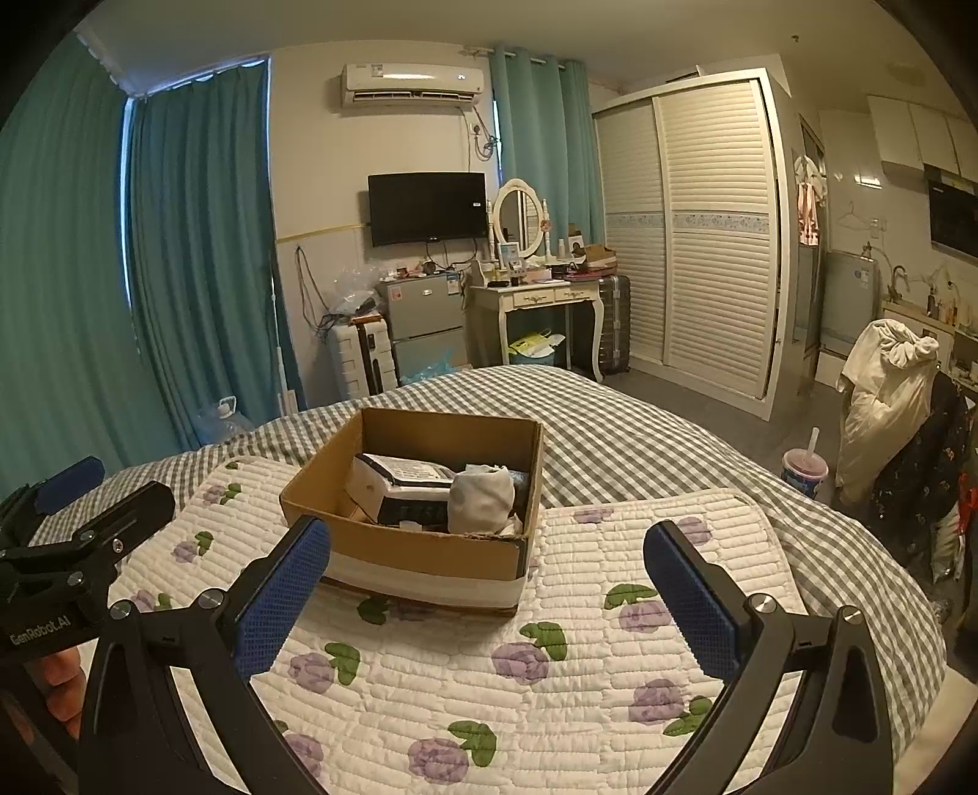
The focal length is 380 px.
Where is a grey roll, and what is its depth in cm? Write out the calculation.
Pixel: (481, 499)
Edges: (447, 500), (514, 500)
Size in the image = 514 - 447 = 67 px
Real size ≈ 6.3 cm
Distance from the camera = focal length · real size / size in the image = 380 · 6.3 / 67 = 35.7 cm
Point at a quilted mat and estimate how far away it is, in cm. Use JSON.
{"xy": [551, 673], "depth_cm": 24.2}
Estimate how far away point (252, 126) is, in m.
1.383
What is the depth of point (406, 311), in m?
1.833
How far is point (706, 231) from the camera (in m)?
1.789
